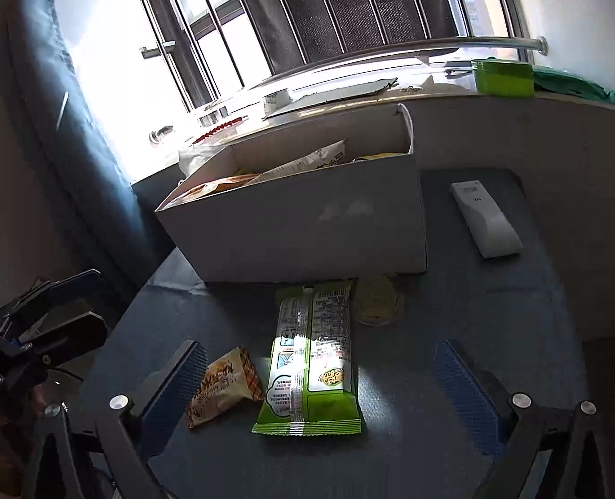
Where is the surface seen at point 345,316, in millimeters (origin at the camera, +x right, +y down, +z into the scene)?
(31, 56, 226)

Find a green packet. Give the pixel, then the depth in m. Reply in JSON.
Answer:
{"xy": [314, 357], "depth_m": 0.198}

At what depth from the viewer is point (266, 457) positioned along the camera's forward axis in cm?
15.7

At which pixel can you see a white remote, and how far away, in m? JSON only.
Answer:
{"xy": [485, 218], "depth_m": 0.235}

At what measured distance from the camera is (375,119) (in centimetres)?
33.9

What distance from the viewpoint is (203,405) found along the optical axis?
193 mm

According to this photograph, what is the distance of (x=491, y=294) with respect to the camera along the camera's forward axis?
0.651ft

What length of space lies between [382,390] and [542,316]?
14.7cm

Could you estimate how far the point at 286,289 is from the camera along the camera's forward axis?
27.9 cm

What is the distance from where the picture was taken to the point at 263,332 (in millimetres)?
256

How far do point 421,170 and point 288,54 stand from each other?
2.094 ft

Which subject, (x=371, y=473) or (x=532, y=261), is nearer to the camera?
(x=371, y=473)

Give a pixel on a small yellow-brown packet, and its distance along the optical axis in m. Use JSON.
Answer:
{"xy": [224, 384], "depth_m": 0.199}

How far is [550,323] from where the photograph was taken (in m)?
0.15

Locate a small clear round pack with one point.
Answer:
(377, 301)

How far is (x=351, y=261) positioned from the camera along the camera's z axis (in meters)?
0.26

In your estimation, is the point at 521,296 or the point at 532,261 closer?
the point at 521,296

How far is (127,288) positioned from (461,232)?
85.4cm

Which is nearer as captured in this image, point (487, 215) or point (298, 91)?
point (487, 215)

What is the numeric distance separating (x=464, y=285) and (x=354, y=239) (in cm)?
10.9

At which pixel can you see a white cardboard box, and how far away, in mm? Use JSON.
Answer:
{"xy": [314, 223], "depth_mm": 235}

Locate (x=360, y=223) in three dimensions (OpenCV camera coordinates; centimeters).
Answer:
(4.3, -2.1, 22.3)
